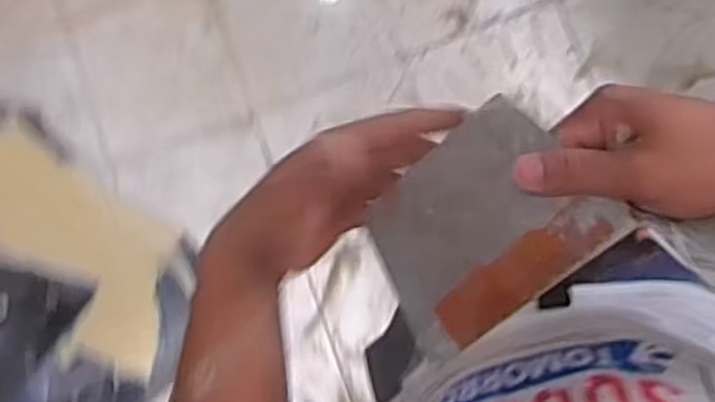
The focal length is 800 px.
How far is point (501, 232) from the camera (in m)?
0.436
